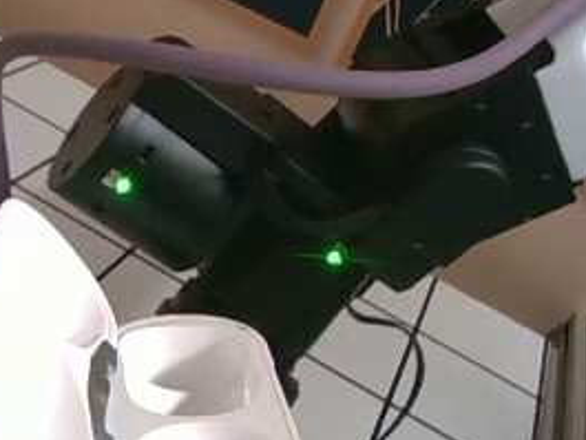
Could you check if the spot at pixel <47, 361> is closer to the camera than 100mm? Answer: Yes
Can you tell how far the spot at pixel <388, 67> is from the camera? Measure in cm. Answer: About 32.2cm
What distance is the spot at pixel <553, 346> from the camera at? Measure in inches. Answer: About 29.1in
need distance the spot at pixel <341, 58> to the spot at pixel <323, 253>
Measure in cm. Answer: About 47.9cm
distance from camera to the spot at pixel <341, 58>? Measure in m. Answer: About 0.772m
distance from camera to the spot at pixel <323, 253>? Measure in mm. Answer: About 318mm
